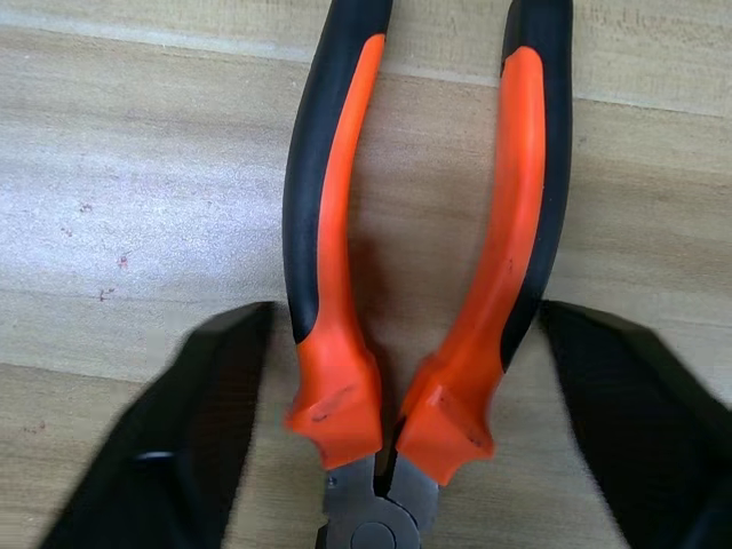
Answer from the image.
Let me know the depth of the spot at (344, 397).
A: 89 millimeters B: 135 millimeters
A
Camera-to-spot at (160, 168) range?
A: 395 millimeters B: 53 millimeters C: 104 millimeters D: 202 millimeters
C
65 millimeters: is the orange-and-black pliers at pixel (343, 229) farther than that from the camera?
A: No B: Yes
B
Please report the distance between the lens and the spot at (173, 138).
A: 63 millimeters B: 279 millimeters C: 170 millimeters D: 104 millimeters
D
